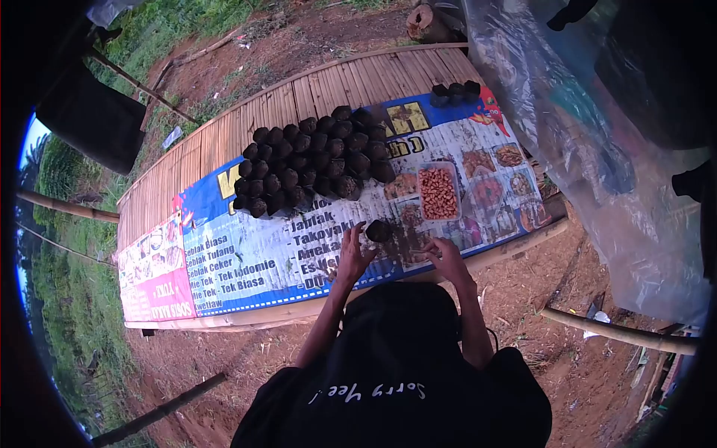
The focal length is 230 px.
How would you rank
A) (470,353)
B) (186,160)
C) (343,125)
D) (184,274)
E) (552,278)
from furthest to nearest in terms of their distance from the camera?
(552,278) > (186,160) > (184,274) > (343,125) > (470,353)

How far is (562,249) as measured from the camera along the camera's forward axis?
1269 mm

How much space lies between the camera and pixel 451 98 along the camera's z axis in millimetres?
632

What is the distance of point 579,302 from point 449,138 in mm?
1828

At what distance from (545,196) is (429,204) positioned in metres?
1.34

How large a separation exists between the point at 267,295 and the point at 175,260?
0.53 m

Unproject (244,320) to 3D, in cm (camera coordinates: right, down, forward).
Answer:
(-43.4, 33.6, 67.4)

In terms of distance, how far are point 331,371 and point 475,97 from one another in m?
0.86

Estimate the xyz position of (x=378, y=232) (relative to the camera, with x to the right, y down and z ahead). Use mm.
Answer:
(29, 19, 595)

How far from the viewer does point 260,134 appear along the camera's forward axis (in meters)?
0.68

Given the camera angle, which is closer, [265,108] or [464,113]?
[464,113]

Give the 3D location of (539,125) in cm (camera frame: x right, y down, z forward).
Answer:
(78.3, -45.7, 75.0)

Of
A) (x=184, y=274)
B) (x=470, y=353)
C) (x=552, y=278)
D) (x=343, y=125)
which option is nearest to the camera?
(x=470, y=353)

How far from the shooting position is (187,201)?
0.77 meters

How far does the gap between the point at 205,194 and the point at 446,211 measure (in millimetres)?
898

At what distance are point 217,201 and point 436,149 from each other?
807 millimetres

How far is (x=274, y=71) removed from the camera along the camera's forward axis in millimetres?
2004

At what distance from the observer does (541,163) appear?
870 mm

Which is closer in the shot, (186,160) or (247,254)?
(247,254)

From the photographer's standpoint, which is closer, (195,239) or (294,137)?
(294,137)

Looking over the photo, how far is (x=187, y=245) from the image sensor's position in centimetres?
73.2

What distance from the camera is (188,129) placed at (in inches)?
76.55

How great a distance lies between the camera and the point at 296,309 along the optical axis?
0.67 meters
